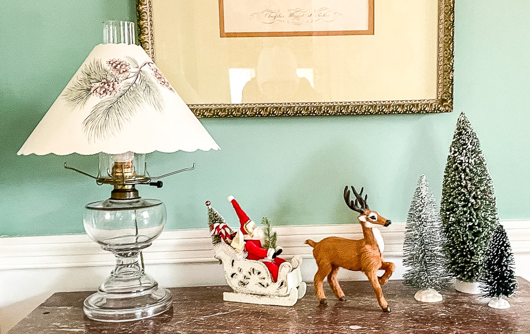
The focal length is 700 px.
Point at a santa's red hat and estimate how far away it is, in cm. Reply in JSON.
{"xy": [240, 214], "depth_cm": 112.6}
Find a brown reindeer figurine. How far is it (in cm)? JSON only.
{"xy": [353, 254], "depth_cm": 109.5}
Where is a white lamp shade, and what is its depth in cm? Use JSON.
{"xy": [117, 110], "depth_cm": 102.6}
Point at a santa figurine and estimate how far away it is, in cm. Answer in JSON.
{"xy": [254, 242], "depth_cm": 113.0}
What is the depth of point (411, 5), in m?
1.215
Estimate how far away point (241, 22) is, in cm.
121.2
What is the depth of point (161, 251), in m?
1.251
